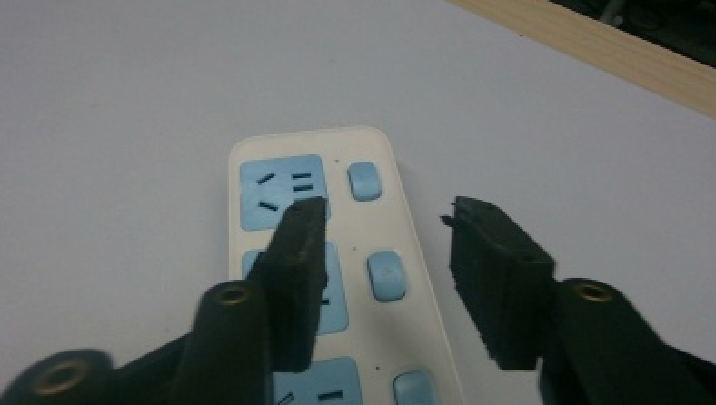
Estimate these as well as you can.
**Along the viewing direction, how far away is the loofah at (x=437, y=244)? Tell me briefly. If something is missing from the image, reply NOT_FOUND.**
NOT_FOUND

**Give a pixel on the table, and its distance along the optical axis in inches. If something is missing from the image, reply NOT_FOUND.**
(x=108, y=126), 8.3 inches

**What's the depth to the surface at (x=504, y=396)? Tell me briefly.**
Close to 5.8 inches.

